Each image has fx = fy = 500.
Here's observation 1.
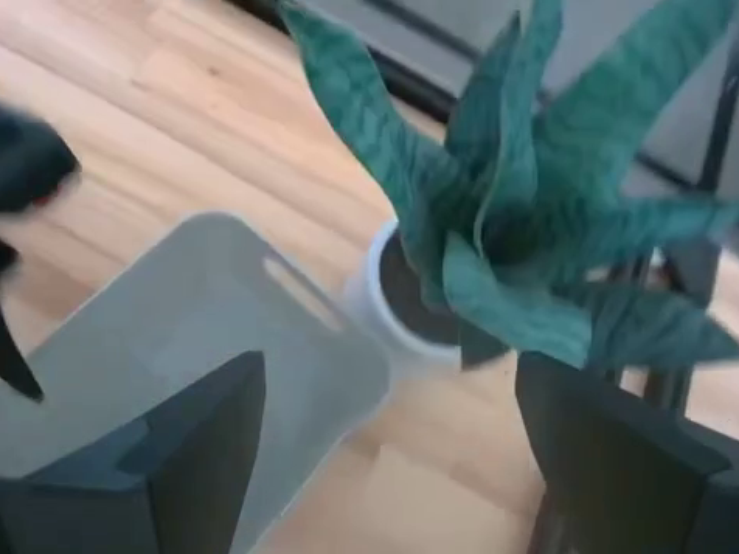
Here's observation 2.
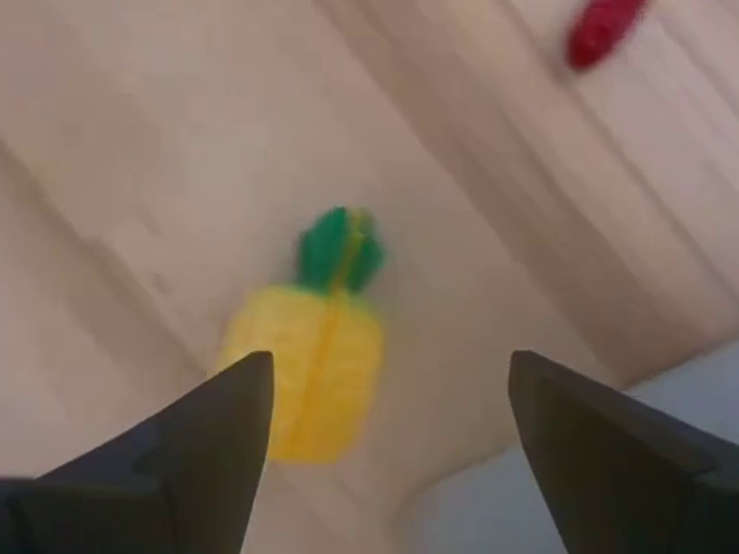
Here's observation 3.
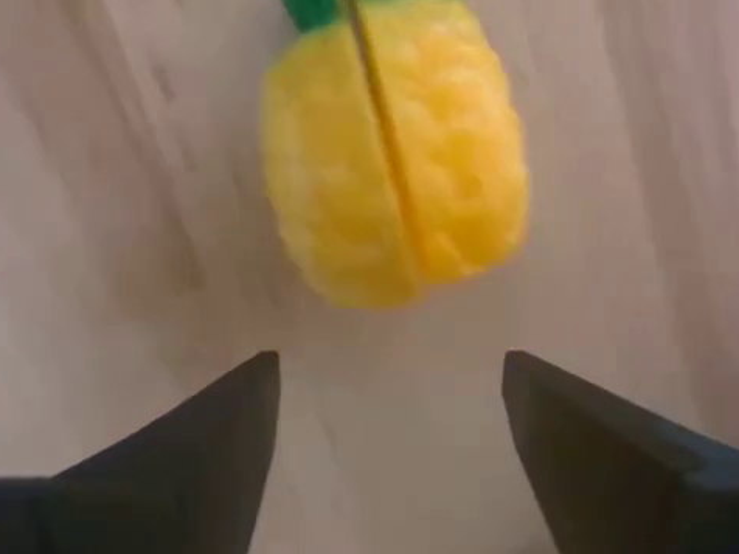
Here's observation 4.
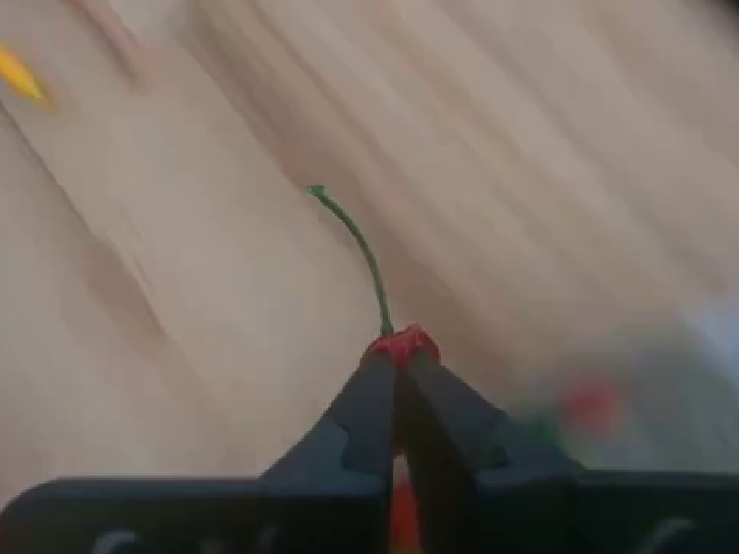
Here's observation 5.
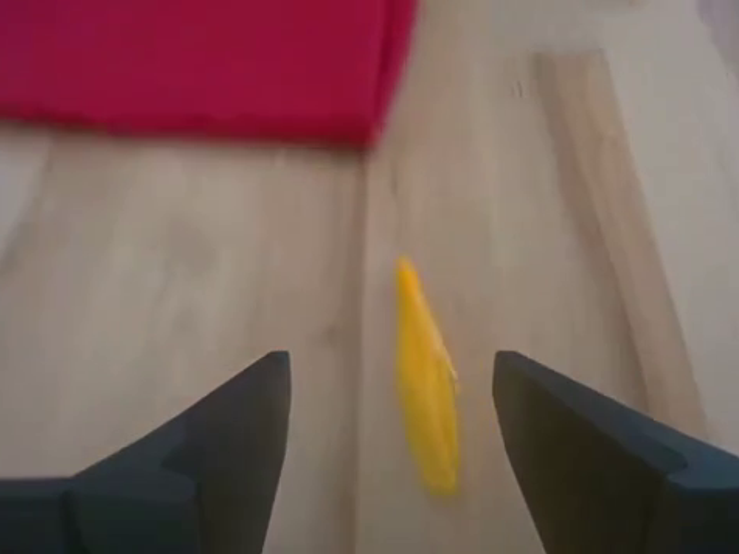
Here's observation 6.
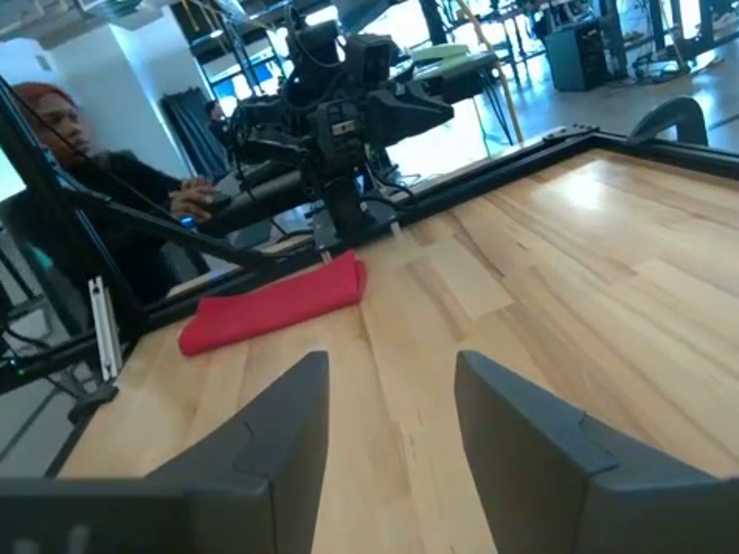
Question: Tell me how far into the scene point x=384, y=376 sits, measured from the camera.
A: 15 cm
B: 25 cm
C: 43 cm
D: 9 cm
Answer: C

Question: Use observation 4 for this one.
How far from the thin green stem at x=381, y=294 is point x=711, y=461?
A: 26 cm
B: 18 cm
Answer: B

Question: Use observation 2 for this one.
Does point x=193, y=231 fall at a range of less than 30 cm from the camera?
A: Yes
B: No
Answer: A

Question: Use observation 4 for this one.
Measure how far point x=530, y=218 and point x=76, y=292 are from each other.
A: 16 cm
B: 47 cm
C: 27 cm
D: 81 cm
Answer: C

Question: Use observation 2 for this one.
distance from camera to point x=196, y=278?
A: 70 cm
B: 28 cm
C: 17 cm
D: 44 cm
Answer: C

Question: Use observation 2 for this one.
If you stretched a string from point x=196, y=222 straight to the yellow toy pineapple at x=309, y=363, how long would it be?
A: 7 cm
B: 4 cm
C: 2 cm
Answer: A

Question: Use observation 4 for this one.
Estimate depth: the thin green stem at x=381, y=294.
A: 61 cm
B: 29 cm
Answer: B

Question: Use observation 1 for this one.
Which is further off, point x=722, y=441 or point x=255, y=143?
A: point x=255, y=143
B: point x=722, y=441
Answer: A

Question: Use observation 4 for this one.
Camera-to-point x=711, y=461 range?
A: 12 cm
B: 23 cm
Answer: B

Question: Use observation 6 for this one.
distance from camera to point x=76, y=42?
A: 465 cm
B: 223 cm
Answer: A

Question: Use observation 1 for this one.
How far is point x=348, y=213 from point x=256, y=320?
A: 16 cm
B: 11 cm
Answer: B

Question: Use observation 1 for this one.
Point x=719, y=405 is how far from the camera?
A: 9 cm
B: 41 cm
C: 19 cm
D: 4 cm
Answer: B

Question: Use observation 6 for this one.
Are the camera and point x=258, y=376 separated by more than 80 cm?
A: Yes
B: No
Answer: B

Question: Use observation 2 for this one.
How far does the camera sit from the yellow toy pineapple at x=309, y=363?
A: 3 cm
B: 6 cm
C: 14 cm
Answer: C

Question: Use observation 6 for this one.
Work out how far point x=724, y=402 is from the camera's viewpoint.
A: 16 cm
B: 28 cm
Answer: B

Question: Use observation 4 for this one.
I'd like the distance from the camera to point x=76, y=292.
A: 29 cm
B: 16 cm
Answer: A

